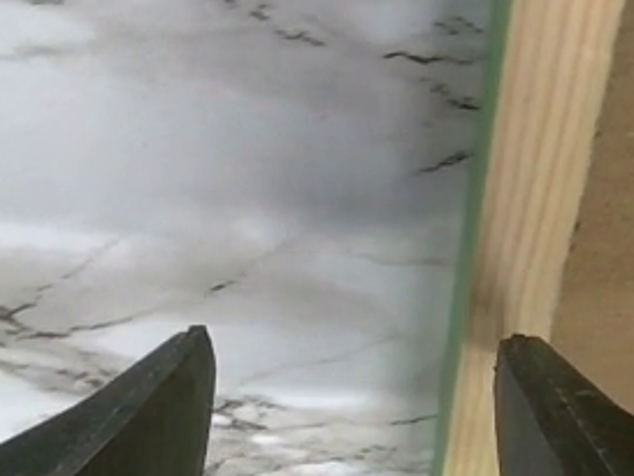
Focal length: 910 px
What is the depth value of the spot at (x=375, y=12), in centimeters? 14.2
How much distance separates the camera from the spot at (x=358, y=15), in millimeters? 143
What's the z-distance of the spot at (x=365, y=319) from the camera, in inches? 7.2
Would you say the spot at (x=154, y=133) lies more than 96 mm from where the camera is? yes
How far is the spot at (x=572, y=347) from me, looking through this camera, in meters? 0.177
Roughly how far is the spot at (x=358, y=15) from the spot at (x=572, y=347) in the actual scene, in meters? 0.080
